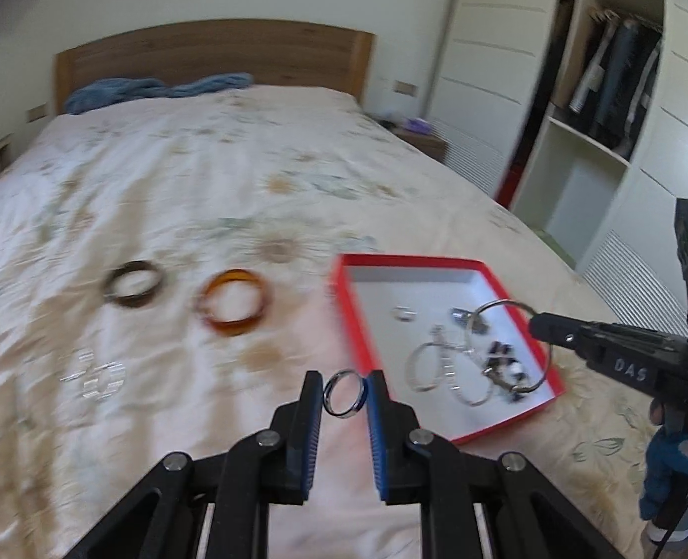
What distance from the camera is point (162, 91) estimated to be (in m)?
1.019

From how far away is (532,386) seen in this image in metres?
0.274

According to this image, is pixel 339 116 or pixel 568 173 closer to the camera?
pixel 339 116

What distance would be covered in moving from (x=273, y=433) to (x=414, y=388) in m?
0.210

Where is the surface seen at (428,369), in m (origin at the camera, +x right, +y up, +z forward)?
(0.081, -0.086, 0.277)

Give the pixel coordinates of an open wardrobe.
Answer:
[599,88]

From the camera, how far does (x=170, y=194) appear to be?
0.447m

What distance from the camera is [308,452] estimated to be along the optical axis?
0.070 m

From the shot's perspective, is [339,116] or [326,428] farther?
[339,116]

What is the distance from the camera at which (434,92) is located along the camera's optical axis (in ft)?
5.707

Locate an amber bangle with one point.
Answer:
(232,303)

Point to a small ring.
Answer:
(404,314)

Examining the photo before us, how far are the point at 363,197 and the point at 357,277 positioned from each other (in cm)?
24.4

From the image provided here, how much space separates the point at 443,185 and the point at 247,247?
508mm

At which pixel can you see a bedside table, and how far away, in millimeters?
(422, 138), 1649 millimeters

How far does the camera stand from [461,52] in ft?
4.655

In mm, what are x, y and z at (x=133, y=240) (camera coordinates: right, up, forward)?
(-285, 57, 342)

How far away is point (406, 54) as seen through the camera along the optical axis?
1.583 m

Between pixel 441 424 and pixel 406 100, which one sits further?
pixel 406 100

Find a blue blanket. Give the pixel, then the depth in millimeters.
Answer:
[150, 91], 988 millimeters

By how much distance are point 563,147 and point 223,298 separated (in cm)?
180.1

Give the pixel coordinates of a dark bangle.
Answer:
(133, 285)

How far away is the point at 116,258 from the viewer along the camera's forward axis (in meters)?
0.306
